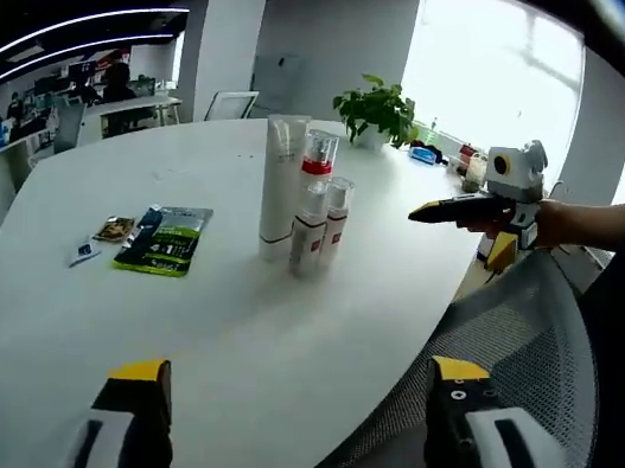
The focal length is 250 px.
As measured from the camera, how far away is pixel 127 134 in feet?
2.555

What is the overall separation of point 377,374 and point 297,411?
3.61 inches

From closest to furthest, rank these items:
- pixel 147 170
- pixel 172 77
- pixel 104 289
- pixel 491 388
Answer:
1. pixel 491 388
2. pixel 104 289
3. pixel 147 170
4. pixel 172 77

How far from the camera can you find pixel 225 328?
23.2cm

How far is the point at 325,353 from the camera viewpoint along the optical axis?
0.232m

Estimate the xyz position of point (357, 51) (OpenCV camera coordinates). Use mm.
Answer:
(536, -2072, 2249)

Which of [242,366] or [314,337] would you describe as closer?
[242,366]

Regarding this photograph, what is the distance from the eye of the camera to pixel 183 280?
0.270 metres

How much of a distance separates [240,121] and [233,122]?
0.189 ft

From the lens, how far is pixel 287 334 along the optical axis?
0.243m

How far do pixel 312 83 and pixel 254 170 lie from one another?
9.098 feet

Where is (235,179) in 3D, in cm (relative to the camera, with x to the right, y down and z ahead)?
(-16.9, -12.2, 52.7)

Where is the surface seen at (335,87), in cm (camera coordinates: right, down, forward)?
(28.5, -174.6, 259.8)

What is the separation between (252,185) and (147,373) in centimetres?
47.3

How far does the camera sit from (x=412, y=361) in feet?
0.785

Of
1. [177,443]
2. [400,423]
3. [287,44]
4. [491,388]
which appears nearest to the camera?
[491,388]

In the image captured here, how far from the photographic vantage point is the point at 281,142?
24.6 cm

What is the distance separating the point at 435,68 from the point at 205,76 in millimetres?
2413

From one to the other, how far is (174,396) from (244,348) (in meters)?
0.085

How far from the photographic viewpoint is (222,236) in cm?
35.4

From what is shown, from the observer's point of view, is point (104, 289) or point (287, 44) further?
point (287, 44)

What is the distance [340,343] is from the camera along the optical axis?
0.246m

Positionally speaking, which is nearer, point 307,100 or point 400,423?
point 400,423
